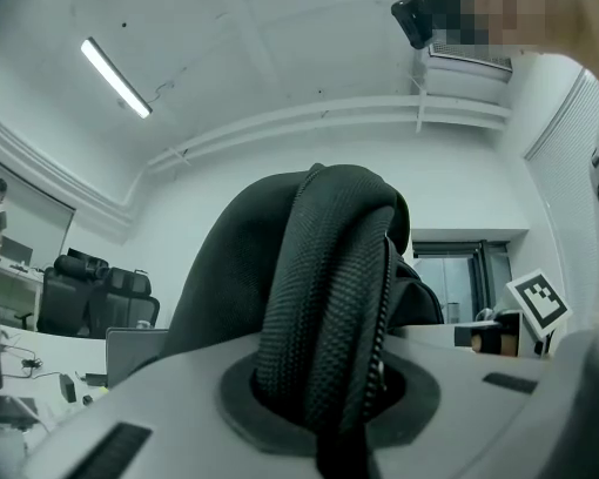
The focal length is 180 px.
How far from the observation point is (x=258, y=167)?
1980 mm

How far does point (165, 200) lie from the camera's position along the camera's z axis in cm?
242.2

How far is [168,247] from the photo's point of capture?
201.7cm

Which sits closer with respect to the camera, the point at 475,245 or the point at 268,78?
the point at 475,245

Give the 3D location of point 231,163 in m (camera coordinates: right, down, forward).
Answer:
(-0.897, -0.989, 2.175)

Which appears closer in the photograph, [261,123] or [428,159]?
[428,159]

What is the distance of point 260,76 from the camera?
1577 mm

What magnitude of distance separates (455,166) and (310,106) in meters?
1.488

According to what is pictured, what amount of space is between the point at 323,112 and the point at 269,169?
839 mm

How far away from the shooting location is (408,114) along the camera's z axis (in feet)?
4.129

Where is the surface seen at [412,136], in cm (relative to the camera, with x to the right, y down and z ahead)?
(117.8, -109.9, 149.4)

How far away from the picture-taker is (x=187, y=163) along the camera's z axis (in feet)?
7.314

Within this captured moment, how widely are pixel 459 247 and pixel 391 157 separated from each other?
1060mm

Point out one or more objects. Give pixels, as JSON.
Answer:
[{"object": "backpack", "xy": [325, 290]}]

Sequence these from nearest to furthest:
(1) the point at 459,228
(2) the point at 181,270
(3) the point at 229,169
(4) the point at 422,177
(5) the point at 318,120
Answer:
(1) the point at 459,228 < (4) the point at 422,177 < (5) the point at 318,120 < (2) the point at 181,270 < (3) the point at 229,169

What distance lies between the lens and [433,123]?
1.453 metres

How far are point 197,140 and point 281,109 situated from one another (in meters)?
1.140

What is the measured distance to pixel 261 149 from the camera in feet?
6.875
